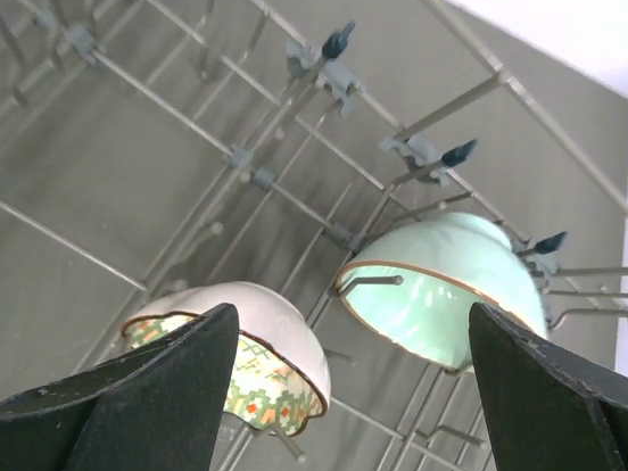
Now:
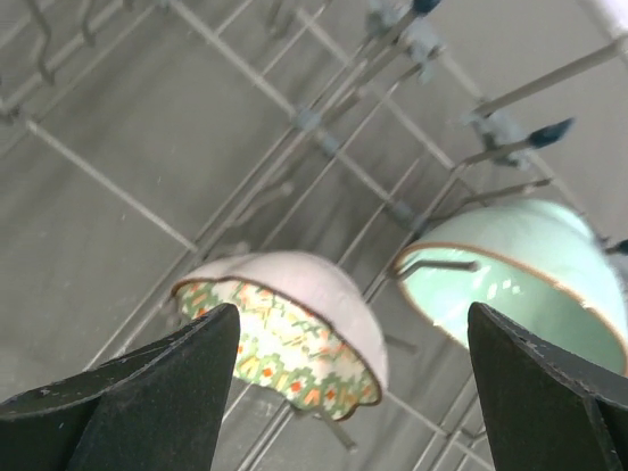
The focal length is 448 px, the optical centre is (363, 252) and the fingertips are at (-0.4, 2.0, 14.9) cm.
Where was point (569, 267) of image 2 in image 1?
[489, 273]
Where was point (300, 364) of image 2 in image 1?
[255, 386]
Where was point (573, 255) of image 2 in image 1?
[492, 261]
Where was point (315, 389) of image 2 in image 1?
[271, 408]
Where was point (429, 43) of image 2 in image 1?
[345, 81]
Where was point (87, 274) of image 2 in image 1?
[37, 323]
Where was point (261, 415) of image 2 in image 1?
[224, 441]
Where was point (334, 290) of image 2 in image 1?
[274, 314]
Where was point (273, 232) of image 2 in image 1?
[219, 264]
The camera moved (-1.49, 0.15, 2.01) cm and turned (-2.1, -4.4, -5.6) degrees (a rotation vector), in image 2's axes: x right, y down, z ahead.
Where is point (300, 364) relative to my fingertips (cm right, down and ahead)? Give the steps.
In image 1: (255, 386)
Lens distortion: small, but there's too little parallax to triangulate reliably
Depth ≈ 23.1 cm
Right of the camera = (x − centre x) × depth ÷ focal length = (300 − 363) × 23.1 ÷ 448 = -3.2 cm
Down from the camera = (y − centre y) × depth ÷ focal length = (364 − 252) × 23.1 ÷ 448 = 5.8 cm
Offset = (right, down, depth) − fingertips = (-3.2, 5.8, 23.1) − (-0.4, 2.0, 14.9) = (-2.8, 3.8, 8.2) cm
If I closed now, would that point be between the fingertips? no
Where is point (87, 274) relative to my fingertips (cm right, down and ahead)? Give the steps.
In image 1: (37, 323)
Lens distortion: small
Without the rotation = (37, 323) rotated by (2.1, 4.4, 5.6) degrees = (84, 274)
Disparity in x = 84 − 87 = -3 px, too small to triangulate
Depth ≈ 23.3 cm
Right of the camera ≈ -14.6 cm
Down from the camera ≈ 1.2 cm
Offset = (right, down, depth) − fingertips = (-14.6, 1.2, 23.3) − (-0.4, 2.0, 14.9) = (-14.2, -0.8, 8.4) cm
If I closed now, would that point be between the fingertips? no
